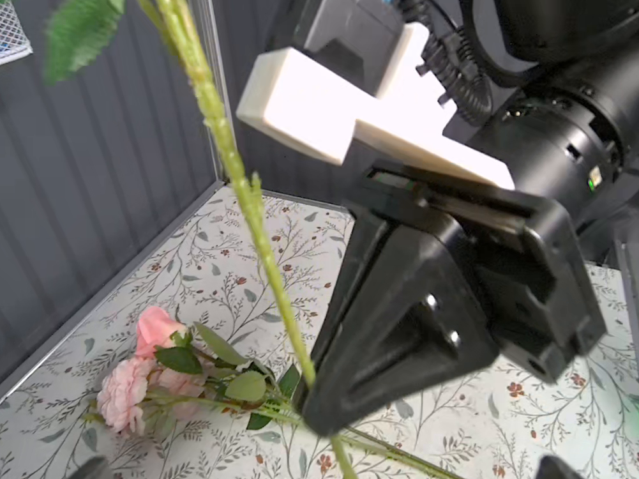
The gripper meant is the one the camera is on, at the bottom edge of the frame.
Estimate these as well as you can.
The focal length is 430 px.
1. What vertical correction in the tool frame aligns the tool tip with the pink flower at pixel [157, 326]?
Down by 21.5 cm.
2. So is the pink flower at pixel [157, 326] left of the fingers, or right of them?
Left.
